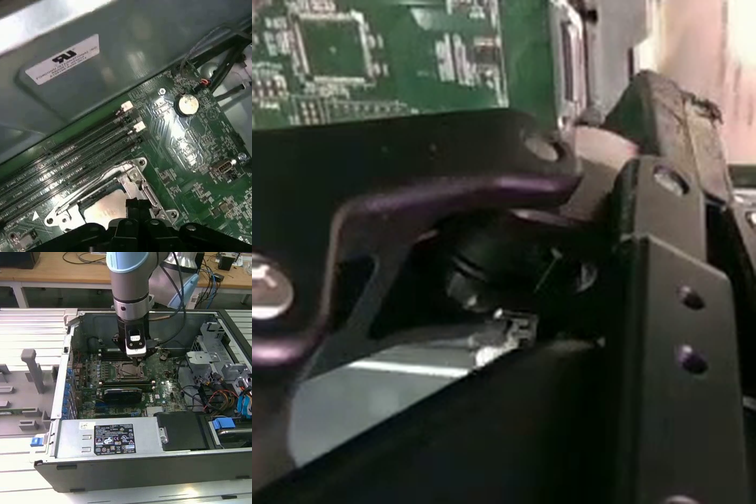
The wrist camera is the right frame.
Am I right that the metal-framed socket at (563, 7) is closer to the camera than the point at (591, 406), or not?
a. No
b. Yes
a
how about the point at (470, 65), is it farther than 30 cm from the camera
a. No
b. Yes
a
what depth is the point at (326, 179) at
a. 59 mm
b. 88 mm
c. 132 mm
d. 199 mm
b
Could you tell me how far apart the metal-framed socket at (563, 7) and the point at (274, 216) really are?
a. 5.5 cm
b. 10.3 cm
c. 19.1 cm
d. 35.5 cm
b
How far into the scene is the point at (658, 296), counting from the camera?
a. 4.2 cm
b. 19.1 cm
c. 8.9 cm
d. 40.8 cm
c
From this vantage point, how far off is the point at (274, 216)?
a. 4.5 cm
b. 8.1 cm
b
